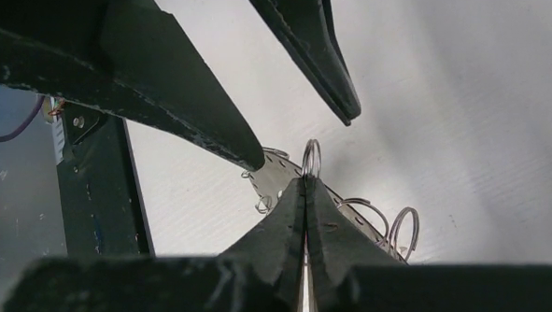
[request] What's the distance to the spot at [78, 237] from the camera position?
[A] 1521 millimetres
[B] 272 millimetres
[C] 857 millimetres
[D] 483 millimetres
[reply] [D]
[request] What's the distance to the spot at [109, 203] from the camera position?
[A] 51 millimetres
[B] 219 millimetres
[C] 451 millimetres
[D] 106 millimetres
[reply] [C]
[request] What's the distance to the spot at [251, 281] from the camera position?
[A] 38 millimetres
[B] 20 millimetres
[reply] [A]
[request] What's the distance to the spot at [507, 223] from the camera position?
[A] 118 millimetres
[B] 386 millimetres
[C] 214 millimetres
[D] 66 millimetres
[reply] [C]
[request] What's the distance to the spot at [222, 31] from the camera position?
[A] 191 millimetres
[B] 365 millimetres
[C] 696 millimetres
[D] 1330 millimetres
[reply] [B]
